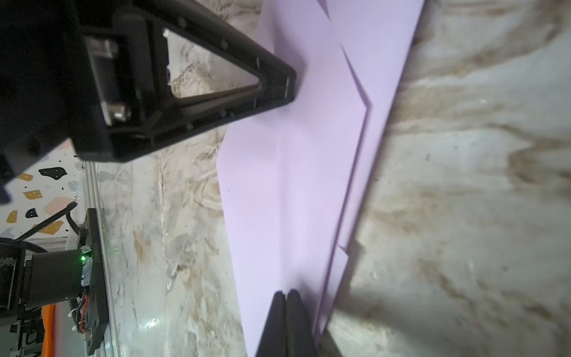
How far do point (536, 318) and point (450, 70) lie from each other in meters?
0.062

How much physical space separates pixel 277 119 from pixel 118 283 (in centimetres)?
28.1

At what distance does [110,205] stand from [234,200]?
303 mm

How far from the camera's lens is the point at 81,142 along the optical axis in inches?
3.44

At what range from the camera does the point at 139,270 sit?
0.229 metres

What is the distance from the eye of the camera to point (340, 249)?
0.086 meters

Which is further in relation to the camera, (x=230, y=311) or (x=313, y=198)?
(x=230, y=311)

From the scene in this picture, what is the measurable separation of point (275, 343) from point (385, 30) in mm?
100

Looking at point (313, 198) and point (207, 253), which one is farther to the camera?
point (207, 253)

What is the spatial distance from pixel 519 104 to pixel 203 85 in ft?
0.563

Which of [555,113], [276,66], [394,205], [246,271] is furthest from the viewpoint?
[246,271]

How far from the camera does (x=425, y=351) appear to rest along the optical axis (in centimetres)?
6.7

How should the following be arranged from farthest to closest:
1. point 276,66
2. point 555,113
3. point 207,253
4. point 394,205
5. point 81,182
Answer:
1. point 81,182
2. point 207,253
3. point 276,66
4. point 394,205
5. point 555,113

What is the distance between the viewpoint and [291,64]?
0.357ft

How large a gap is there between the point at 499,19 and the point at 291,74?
0.067 metres

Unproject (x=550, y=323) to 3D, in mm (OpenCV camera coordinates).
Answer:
(59, 30, 52)

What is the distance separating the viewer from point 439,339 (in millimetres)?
65

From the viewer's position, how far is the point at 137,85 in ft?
0.283

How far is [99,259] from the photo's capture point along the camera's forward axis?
1.088 ft

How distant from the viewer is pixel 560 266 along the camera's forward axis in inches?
2.02

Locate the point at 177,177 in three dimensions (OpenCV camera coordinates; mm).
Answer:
(-86, -1, 188)

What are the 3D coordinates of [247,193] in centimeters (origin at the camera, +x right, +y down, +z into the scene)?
(-2.0, 0.7, 12.5)
